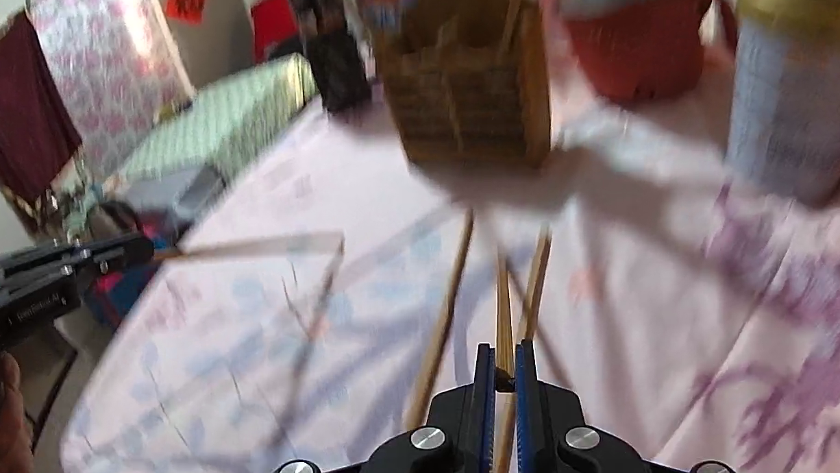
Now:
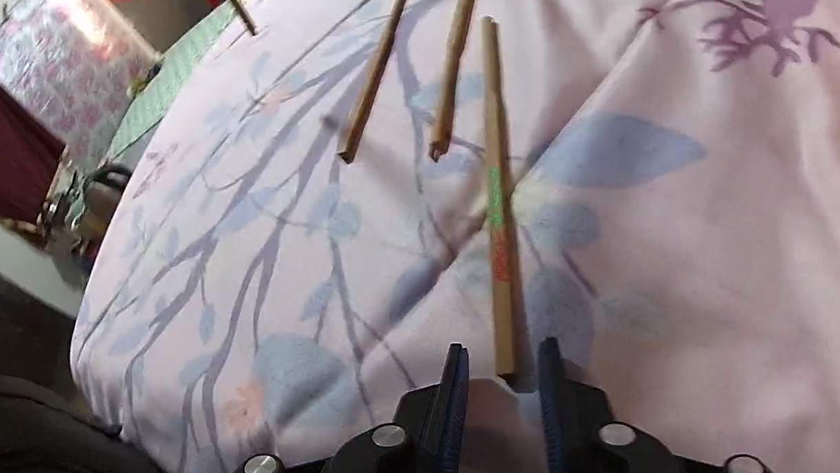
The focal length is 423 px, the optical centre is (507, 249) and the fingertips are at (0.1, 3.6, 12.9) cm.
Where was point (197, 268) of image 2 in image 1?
out of view
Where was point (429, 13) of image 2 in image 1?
[491, 295]
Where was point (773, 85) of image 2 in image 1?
out of view
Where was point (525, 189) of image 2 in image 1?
out of view
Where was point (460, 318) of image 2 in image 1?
out of view
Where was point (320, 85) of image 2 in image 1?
[369, 341]
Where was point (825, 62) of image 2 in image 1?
[830, 465]
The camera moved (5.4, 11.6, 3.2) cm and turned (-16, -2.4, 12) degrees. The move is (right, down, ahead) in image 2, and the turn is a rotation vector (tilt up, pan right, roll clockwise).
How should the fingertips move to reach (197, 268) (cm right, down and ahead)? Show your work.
Same point in image 1: out of view, so can't triangulate
Estimated depth ≈ 21.2 cm
Right of the camera ≈ -19.3 cm
Down from the camera ≈ 1.2 cm
Offset = (right, down, depth) - fingertips = (-19.3, 1.2, 21.2) - (0.1, 3.6, 12.9) = (-19.4, -2.4, 8.3) cm
Between the fingers? no
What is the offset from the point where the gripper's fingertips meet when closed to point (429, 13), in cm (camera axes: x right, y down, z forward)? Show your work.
Same point in image 1: (491, 295)
Lens distortion: too large to triangulate
Estimated depth ≈ 25.8 cm
Right of the camera ≈ -5.4 cm
Down from the camera ≈ -16.4 cm
Offset = (right, down, depth) - fingertips = (-5.4, -16.4, 25.8) - (0.1, 3.6, 12.9) = (-5.5, -20.0, 12.9) cm
Between the fingers? no
